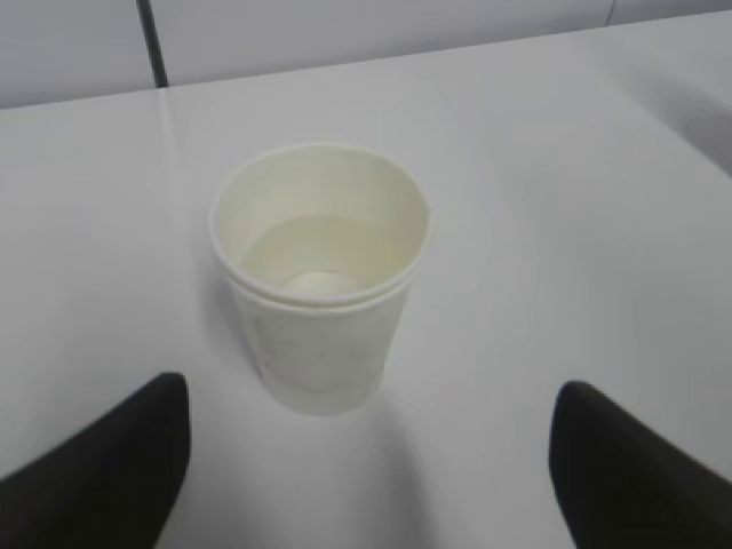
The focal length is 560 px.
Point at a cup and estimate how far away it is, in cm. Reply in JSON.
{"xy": [318, 228], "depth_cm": 22.4}
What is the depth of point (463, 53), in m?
0.445
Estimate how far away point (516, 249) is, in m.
0.290
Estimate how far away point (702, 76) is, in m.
0.438
